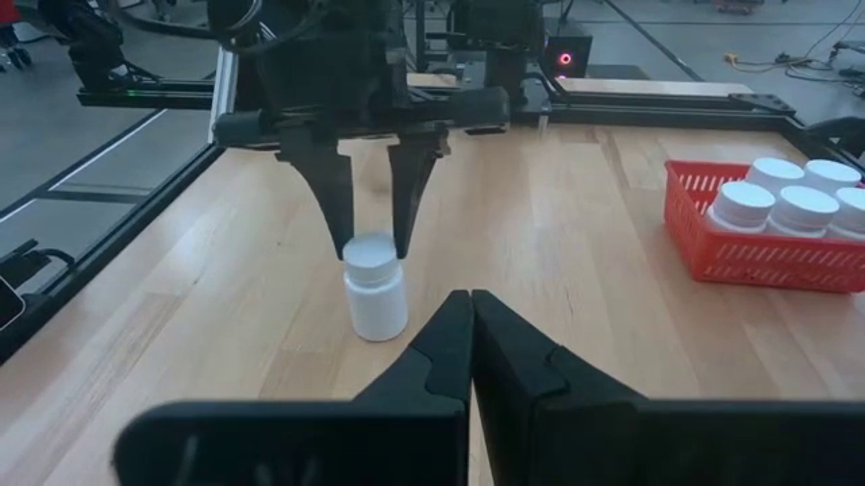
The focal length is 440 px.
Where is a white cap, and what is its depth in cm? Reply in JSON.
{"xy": [371, 250], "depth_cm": 28.7}
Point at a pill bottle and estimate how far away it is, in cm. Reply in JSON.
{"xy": [773, 173], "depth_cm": 34.8}
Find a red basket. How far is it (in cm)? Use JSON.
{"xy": [767, 261], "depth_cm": 33.0}
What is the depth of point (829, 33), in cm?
367.2
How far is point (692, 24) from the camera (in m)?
4.016
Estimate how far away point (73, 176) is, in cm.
229.0
